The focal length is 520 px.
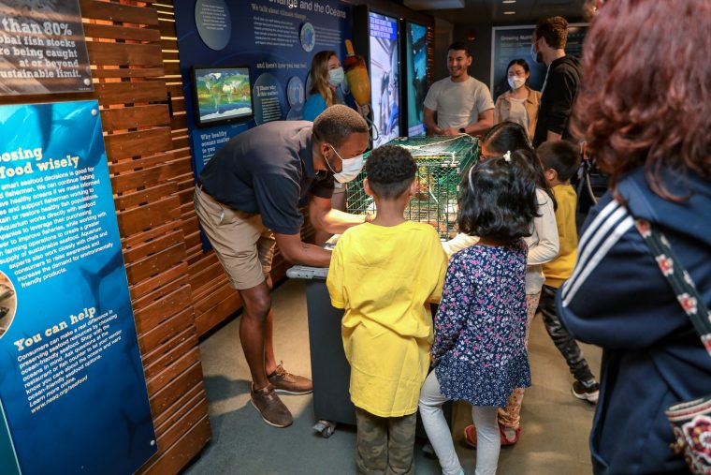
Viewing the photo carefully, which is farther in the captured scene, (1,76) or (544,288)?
(544,288)

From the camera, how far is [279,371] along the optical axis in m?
2.92

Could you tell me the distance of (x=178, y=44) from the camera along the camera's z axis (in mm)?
3037

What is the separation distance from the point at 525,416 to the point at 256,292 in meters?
1.46

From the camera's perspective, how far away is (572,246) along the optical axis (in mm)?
2551

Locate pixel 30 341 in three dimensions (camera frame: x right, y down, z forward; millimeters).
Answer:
(-942, 301, 1516)

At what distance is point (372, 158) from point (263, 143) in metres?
0.68

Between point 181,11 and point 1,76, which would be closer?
point 1,76

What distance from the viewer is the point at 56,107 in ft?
5.01

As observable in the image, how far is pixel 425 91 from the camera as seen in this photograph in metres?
8.23

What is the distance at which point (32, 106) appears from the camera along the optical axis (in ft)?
4.76

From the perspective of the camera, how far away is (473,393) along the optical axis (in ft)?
5.70

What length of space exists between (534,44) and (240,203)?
8.54ft

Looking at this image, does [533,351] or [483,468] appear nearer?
[483,468]

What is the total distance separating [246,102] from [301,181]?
154 cm

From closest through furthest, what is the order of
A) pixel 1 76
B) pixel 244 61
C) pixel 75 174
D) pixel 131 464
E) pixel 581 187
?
pixel 1 76 < pixel 75 174 < pixel 131 464 < pixel 244 61 < pixel 581 187

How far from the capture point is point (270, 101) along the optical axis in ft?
13.2

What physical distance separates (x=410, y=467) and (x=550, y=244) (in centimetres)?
105

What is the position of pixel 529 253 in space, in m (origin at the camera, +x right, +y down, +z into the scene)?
(0.70, 0.06, 2.12)

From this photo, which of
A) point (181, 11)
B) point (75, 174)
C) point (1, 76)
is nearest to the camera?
point (1, 76)

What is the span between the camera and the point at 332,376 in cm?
238

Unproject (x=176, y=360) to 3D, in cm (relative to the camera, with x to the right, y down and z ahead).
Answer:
(-74, 51, 216)

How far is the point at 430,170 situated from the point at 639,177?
57.7 inches
